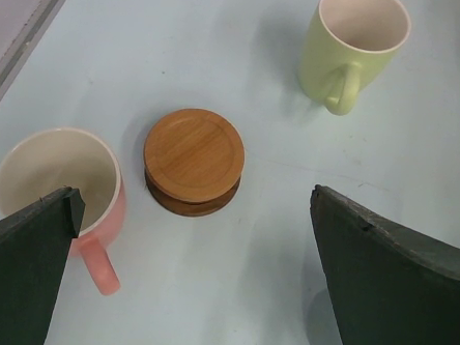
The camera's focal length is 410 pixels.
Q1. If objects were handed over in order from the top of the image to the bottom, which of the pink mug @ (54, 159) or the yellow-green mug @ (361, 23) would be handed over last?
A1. the pink mug

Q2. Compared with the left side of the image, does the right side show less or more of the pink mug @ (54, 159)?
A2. less

